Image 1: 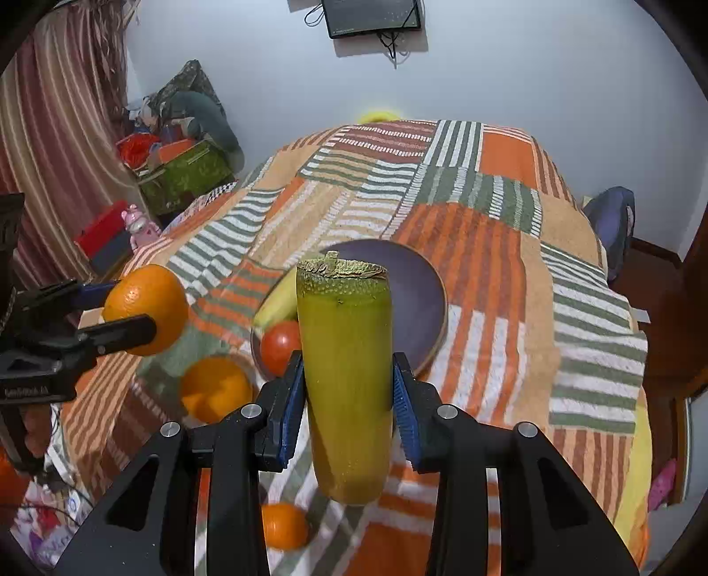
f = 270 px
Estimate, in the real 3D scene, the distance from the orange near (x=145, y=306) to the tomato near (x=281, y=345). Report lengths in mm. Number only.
108
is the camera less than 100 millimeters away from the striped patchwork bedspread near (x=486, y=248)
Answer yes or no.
No.
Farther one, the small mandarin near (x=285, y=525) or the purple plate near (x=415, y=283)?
purple plate
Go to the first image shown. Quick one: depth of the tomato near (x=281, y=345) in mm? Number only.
208
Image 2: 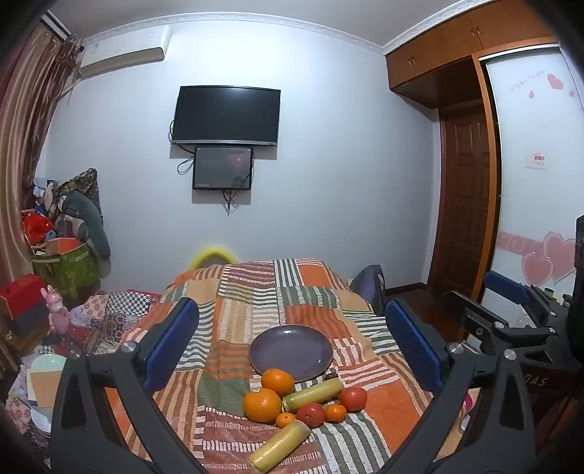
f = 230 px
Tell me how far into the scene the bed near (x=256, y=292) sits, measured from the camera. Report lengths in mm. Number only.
756
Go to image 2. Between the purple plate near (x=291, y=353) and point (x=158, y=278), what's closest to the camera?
purple plate near (x=291, y=353)
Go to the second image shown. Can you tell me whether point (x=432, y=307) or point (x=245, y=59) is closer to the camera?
point (x=245, y=59)
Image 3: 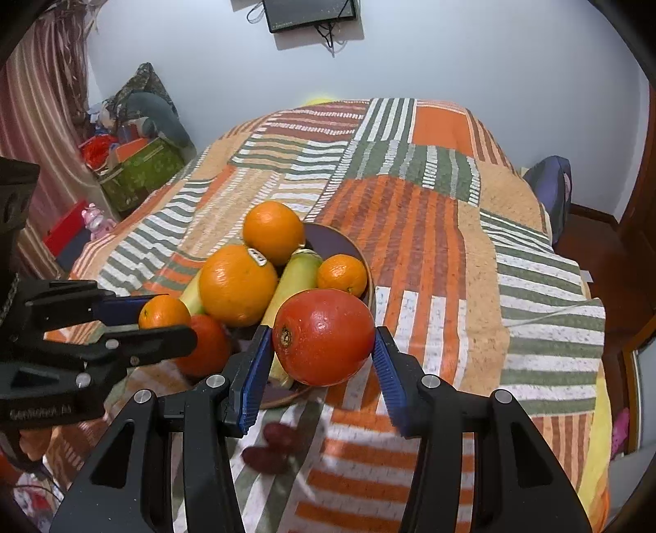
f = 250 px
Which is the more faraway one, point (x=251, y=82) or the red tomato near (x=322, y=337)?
point (x=251, y=82)
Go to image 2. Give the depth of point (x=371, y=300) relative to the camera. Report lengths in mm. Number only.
1596
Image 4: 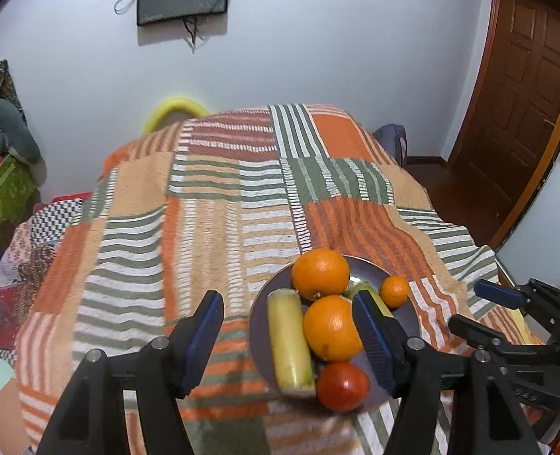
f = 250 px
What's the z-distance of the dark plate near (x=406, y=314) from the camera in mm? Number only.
244
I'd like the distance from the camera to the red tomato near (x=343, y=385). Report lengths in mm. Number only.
171
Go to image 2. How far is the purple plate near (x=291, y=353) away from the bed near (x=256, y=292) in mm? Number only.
316
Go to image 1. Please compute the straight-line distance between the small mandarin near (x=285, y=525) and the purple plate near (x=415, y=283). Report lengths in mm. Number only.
228
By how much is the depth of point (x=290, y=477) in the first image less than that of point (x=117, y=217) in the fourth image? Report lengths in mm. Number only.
171
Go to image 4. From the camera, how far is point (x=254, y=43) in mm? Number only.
915
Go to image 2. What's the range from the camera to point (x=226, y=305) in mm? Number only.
641
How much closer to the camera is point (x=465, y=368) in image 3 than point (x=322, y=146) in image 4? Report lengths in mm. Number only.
362
